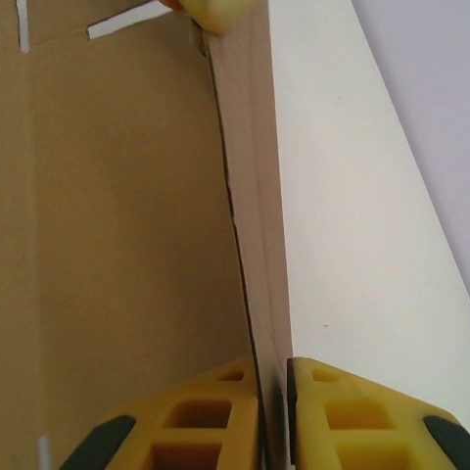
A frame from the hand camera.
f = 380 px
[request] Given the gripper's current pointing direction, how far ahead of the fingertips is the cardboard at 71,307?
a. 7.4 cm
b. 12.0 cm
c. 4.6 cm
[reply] a. 7.4 cm
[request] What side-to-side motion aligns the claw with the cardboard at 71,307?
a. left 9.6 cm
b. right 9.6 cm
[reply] a. left 9.6 cm
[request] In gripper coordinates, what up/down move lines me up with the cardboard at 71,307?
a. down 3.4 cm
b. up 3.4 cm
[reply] a. down 3.4 cm
